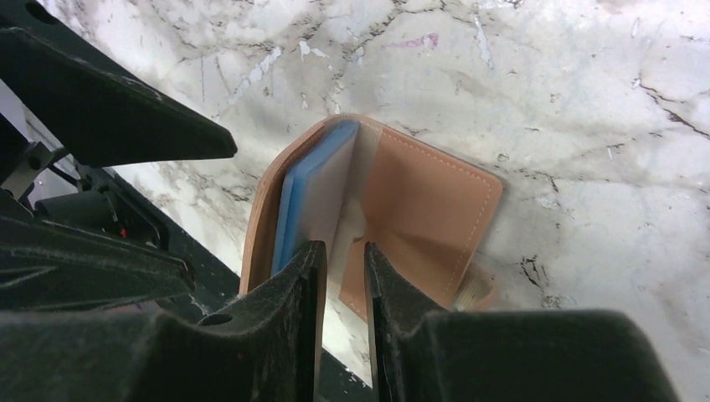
Tell me the distance from the viewpoint to pixel (303,343).
Estimated at 9.1cm.
I'd like to know which is nearer the camera: pixel (459,51) or pixel (202,367).
It looks like pixel (202,367) is nearer.
Figure out the depth difference between pixel (68,143) and the closer pixel (628,43)
It's 4.8cm deeper.
Which one is less deep in the scene, pixel (21,261) or pixel (523,198)?
That would be pixel (21,261).
